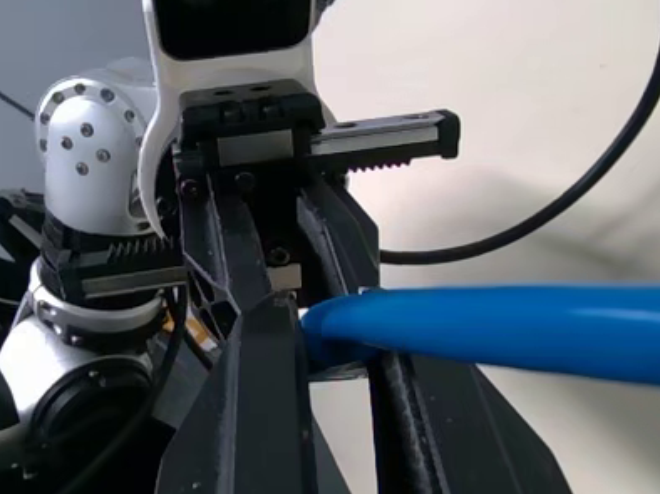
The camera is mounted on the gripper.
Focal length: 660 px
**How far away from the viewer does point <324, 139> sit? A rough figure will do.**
7 inches

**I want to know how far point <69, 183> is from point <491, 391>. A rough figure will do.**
8 inches

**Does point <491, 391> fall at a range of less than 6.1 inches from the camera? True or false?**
True

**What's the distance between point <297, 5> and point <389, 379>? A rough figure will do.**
4 inches

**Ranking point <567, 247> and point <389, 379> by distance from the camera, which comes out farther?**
Point <567, 247>

